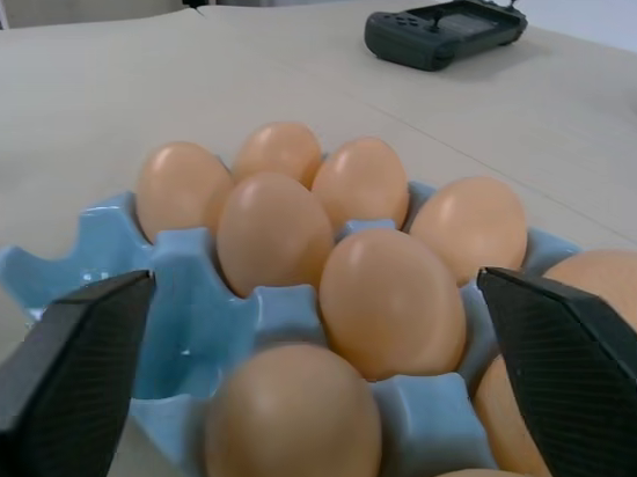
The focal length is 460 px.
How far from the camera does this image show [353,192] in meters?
0.188

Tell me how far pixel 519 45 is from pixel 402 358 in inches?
21.98

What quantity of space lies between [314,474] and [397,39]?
17.63 inches

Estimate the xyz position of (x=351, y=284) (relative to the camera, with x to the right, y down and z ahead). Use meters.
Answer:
(0.010, 0.014, 0.135)

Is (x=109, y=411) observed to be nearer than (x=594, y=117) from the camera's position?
Yes

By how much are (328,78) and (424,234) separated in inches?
12.65

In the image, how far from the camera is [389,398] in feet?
0.380

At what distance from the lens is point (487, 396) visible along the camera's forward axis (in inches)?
4.94

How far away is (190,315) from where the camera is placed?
159 mm

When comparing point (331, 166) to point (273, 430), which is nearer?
point (273, 430)

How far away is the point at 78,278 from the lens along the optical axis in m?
0.171

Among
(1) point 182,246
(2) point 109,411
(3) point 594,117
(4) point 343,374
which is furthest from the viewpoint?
(3) point 594,117

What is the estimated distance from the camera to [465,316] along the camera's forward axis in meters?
0.142

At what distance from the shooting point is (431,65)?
45.4 centimetres

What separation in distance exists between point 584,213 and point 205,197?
8.68 inches

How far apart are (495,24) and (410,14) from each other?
0.304 feet

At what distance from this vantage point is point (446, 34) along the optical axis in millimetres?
452

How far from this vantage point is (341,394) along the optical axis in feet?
0.344

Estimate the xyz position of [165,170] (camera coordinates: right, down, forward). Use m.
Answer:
(-0.060, -0.026, 0.174)

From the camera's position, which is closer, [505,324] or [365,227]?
[505,324]

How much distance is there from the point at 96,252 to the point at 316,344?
9.6cm

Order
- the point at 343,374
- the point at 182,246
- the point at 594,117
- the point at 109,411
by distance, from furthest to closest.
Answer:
1. the point at 594,117
2. the point at 182,246
3. the point at 343,374
4. the point at 109,411

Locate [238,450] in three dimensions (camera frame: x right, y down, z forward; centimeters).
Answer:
(-1.7, 4.6, 9.6)
